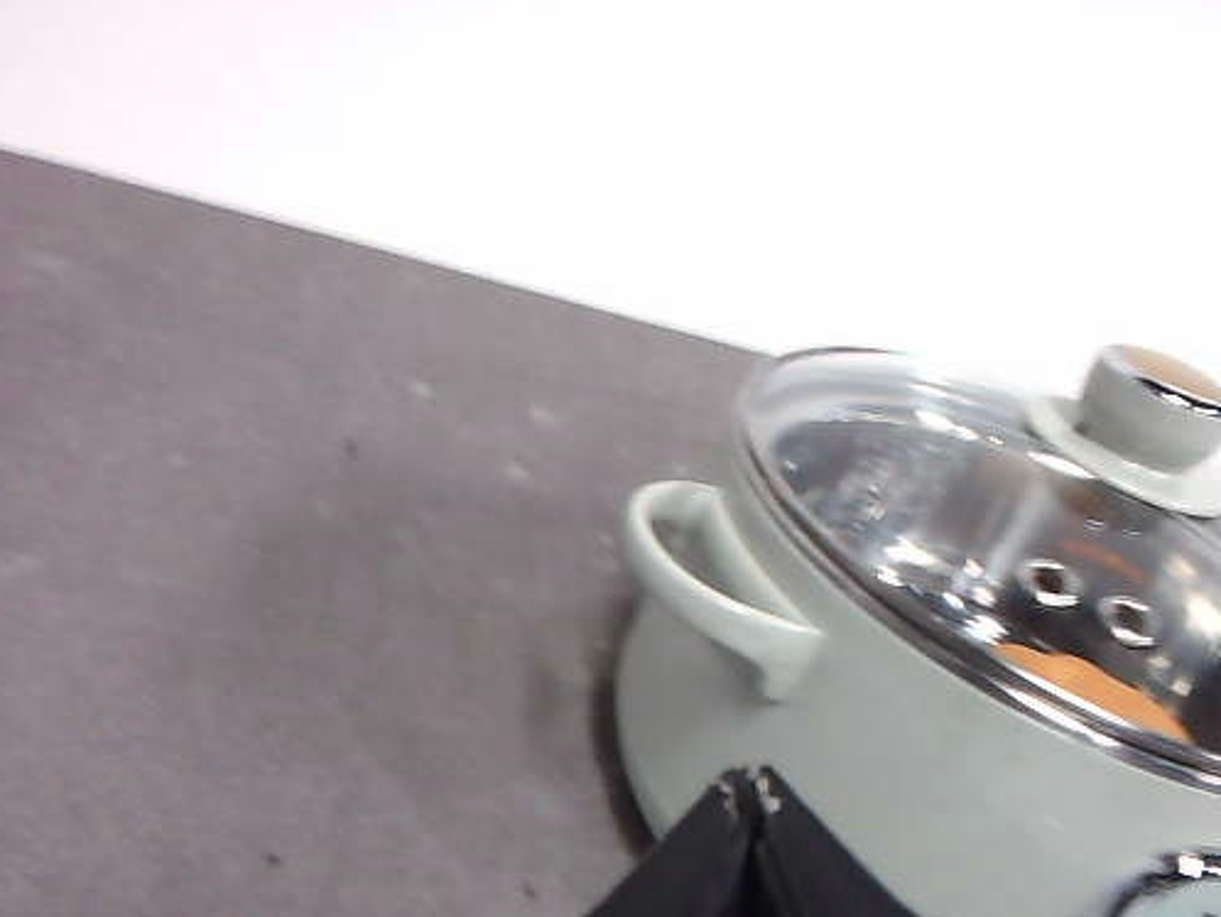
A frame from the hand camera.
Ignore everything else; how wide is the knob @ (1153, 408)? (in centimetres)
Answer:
4.1
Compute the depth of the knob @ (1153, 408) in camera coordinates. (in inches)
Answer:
12.7
